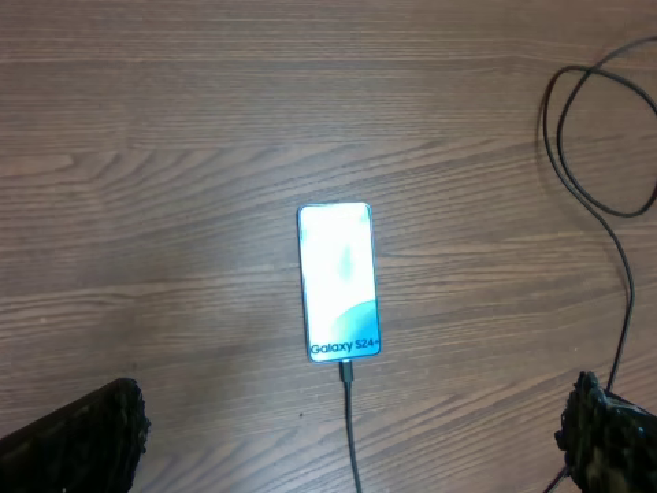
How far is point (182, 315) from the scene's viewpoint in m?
0.43

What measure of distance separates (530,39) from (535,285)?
0.31 meters

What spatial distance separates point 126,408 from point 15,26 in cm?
46.8

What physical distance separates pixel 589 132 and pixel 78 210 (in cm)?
58.3

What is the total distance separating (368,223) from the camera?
46.3 centimetres

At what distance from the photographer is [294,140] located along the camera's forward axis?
464mm

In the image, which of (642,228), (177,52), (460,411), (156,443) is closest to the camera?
(156,443)

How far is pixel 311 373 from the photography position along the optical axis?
1.471 feet

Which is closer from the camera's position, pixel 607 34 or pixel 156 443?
pixel 156 443

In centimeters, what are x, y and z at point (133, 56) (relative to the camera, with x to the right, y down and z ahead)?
(-18.6, -18.2, 43.9)

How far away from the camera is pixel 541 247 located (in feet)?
1.69

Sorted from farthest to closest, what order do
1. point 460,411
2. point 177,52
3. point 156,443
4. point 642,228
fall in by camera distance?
1. point 642,228
2. point 460,411
3. point 177,52
4. point 156,443

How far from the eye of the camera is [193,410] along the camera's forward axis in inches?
16.71

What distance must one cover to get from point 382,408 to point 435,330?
0.10 metres

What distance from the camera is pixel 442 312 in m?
0.48

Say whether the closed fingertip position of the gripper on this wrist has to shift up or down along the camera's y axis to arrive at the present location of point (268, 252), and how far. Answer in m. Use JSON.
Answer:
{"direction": "up", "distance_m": 0.028}

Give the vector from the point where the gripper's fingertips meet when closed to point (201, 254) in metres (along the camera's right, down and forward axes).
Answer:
(-0.127, -0.027, 0.342)

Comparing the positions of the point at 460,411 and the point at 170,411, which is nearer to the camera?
the point at 170,411

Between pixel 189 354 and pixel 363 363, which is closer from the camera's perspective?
pixel 189 354

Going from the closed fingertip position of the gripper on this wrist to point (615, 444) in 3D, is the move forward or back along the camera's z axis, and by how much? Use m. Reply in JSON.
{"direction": "back", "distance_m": 0.017}

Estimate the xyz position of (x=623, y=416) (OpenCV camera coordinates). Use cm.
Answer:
(5.3, 3.1, 7.6)

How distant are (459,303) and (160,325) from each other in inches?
12.09

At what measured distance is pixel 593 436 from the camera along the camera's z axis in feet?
0.28

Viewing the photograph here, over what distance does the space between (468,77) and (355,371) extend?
1.183 ft

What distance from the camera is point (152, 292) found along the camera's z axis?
1.395 ft

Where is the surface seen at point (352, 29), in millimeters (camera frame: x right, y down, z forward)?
(27, -239, 488)

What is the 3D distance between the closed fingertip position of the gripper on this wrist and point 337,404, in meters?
0.38
